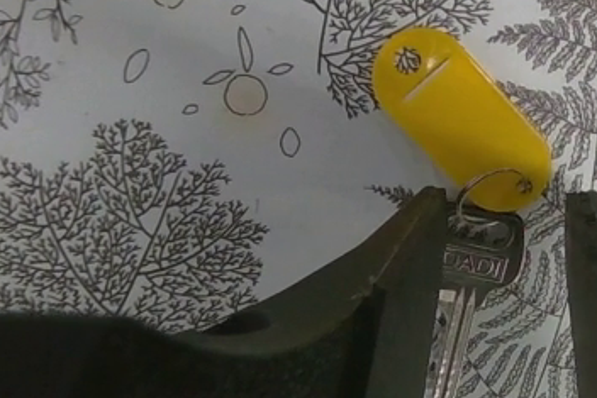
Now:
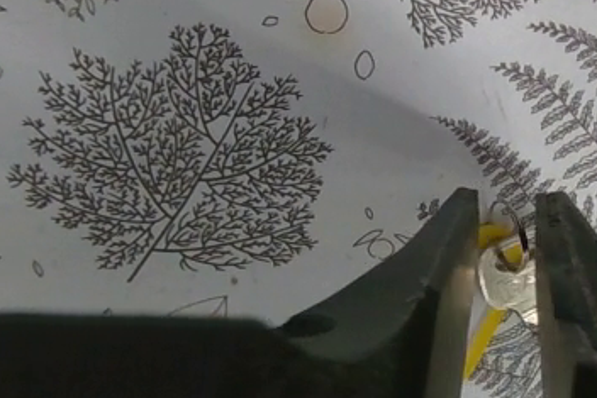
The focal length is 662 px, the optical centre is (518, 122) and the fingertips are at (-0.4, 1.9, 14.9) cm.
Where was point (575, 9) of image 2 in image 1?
[500, 62]
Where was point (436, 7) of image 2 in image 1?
[355, 77]
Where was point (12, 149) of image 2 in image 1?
out of view
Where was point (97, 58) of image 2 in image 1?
[24, 164]
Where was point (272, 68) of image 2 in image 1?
[197, 155]
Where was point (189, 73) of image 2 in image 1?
[115, 169]
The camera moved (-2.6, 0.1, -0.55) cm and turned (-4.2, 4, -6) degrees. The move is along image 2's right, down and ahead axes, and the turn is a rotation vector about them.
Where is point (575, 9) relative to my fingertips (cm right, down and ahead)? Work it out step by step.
Same point in image 1: (500, 62)
Lens distortion: small
With the camera's turn undone = (500, 62) rotated by (4.2, -4, 6) degrees = (462, 8)
Disparity in x = 462 - 575 = -113 px
Pixels from centre = 462 - 518 = -56 px
Depth = (focal length * move right - pixels from centre * move ahead) / disparity = (662 * (-2.6) - (-56) * (-0.55)) / (-113) = (-1721.2 - 30.8) / (-113) = -1752 / (-113) = 15.5 cm
Right of the camera = (x - centre x) * depth / focal length = (575 - 518) * 15.5 / 662 = 1.3 cm
Down from the camera = (y - centre y) * depth / focal length = (9 - 122) * 15.5 / 662 = -2.6 cm
From the fingertips = (right, down, depth) - fingertips = (1.3, -2.6, 15.5) - (-0.4, 1.9, 14.9) = (1.7, -4.5, 0.6) cm
Between the fingers? no
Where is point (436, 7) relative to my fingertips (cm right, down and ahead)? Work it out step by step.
Same point in image 1: (355, 77)
Lens distortion: small
With the camera's turn undone = (355, 77) rotated by (4.2, -4, 6) degrees = (312, 7)
Disparity in x = 312 - 436 = -124 px
Pixels from centre = 312 - 518 = -206 px
Depth = (focal length * move right - pixels from centre * move ahead) / disparity = (662 * (-2.6) - (-206) * (-0.55)) / (-124) = (-1721.2 - 113.3) / (-124) = -1834.5 / (-124) = 14.8 cm
Right of the camera = (x - centre x) * depth / focal length = (436 - 518) * 14.8 / 662 = -1.8 cm
Down from the camera = (y - centre y) * depth / focal length = (7 - 122) * 14.8 / 662 = -2.6 cm
From the fingertips = (right, down, depth) - fingertips = (-1.8, -2.6, 14.8) - (-0.4, 1.9, 14.9) = (-1.4, -4.5, -0.1) cm
Between the fingers? no
